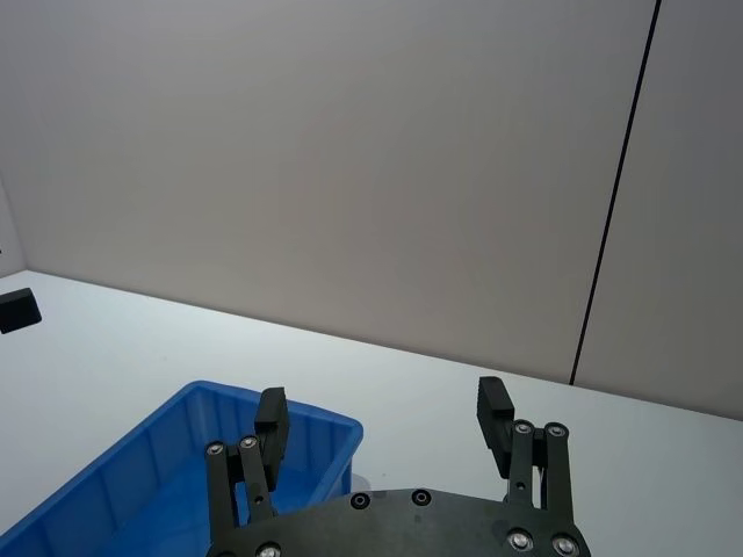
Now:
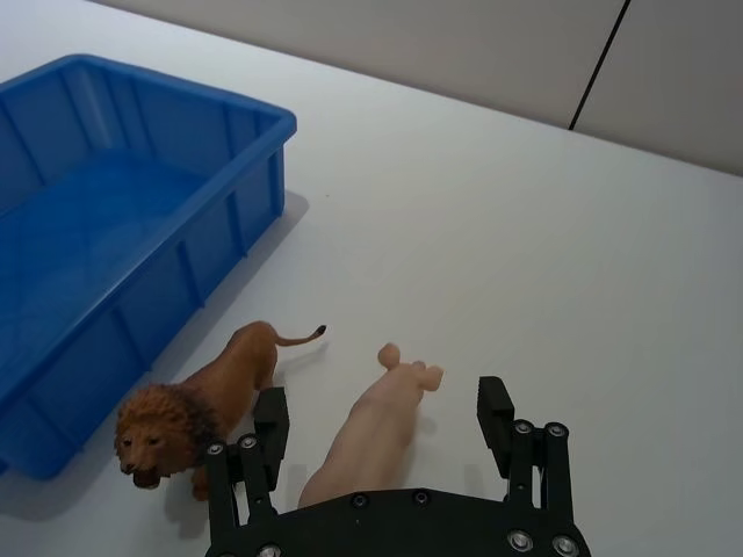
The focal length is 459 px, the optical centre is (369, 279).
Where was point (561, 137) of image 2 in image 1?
[566, 395]
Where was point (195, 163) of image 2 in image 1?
hidden
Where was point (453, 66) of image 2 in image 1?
[467, 340]
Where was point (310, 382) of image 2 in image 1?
out of view
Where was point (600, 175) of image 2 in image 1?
[606, 431]
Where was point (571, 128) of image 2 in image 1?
[572, 383]
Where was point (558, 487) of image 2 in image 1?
on the gripper
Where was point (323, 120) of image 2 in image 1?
[369, 398]
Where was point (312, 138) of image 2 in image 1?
[364, 417]
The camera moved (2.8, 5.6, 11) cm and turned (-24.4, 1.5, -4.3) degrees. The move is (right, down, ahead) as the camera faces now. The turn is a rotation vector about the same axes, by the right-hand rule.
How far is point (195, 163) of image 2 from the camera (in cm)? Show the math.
Same point in image 1: hidden, so can't triangulate
Depth by eye ≈ 34.2 cm
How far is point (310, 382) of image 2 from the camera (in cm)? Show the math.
Same point in image 1: out of view, so can't triangulate
Depth by eye ≈ 24.2 cm
